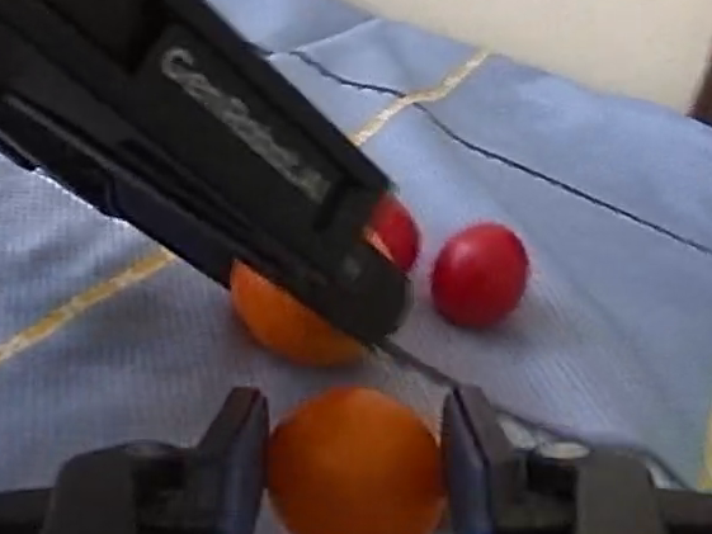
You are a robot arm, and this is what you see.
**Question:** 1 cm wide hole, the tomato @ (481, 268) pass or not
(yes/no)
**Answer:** No.

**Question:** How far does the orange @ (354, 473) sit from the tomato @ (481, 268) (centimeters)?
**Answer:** 12.9

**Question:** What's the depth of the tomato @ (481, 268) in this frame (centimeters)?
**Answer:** 25.2

